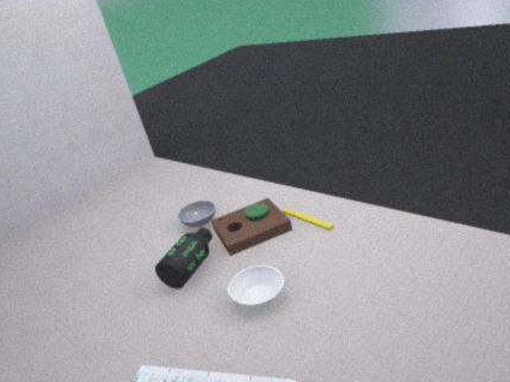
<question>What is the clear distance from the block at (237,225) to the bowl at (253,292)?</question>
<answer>8 cm</answer>
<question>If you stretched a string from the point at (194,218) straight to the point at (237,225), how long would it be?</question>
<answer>13 cm</answer>
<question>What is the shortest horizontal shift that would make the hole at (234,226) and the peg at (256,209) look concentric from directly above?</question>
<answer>5 cm</answer>
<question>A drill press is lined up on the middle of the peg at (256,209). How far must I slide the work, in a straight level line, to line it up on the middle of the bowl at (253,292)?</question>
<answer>20 cm</answer>
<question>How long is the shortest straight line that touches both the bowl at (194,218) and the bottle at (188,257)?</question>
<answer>5 cm</answer>
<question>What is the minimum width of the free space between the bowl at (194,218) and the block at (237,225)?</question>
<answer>1 cm</answer>
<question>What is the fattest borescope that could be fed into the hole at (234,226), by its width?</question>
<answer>3 cm</answer>
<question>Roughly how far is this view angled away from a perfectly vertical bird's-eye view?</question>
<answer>62 degrees</answer>
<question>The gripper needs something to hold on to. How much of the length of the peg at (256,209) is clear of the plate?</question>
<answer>1 cm</answer>
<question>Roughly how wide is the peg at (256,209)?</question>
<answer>5 cm</answer>
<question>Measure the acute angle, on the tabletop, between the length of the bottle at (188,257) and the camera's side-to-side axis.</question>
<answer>64 degrees</answer>
